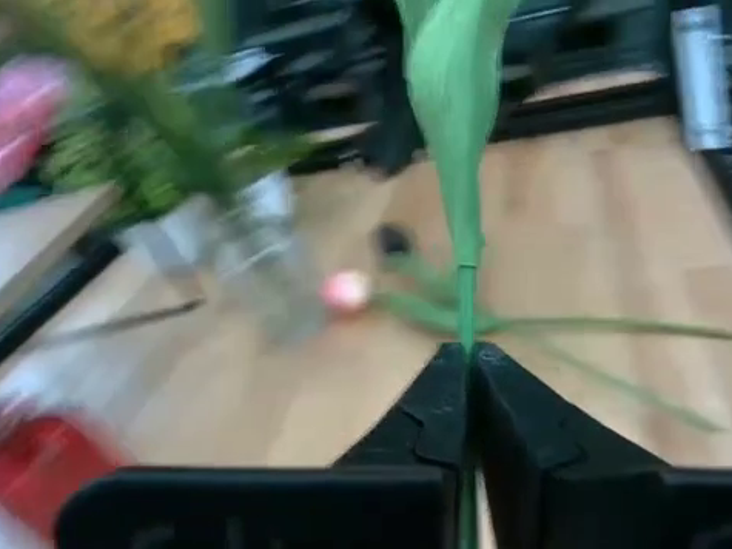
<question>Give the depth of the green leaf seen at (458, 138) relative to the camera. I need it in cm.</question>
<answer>11.2 cm</answer>
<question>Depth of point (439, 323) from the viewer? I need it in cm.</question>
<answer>38.4 cm</answer>
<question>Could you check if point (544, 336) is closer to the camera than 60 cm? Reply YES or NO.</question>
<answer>YES</answer>
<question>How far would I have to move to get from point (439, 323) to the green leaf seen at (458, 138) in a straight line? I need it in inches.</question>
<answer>11.1 in</answer>
